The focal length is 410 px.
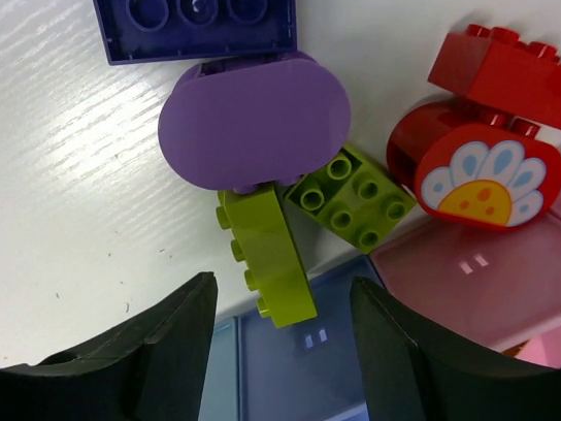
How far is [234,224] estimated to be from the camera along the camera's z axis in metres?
0.150

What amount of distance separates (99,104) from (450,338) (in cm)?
14.2

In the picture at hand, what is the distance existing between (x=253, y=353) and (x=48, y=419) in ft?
0.462

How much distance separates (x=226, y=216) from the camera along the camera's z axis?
0.151m

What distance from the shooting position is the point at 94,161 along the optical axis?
0.538ft

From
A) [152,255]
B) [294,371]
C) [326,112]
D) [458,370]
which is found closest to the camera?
[458,370]

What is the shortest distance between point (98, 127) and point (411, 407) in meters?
0.144

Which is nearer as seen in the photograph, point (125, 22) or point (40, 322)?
point (125, 22)

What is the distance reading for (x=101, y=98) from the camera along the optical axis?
0.153m

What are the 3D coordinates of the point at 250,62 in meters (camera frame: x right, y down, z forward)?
(-0.010, -0.048, 0.135)

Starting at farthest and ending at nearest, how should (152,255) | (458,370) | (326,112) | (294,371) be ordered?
1. (152,255)
2. (294,371)
3. (326,112)
4. (458,370)

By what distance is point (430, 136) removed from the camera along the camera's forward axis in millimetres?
148

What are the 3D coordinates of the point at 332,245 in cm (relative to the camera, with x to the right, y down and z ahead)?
(2.5, 1.7, 19.4)

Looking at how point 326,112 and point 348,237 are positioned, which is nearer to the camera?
point 326,112

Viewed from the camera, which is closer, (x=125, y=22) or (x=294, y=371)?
(x=125, y=22)

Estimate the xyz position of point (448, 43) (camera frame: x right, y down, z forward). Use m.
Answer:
(0.063, -0.063, 0.154)

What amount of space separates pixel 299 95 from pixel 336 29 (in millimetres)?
39

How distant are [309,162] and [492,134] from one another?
0.066m

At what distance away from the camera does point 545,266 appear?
0.476 ft

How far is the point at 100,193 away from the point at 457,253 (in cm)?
15.3

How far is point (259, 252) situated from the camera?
0.157 meters

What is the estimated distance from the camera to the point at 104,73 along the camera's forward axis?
0.149 metres

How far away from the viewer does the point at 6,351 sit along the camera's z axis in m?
0.204
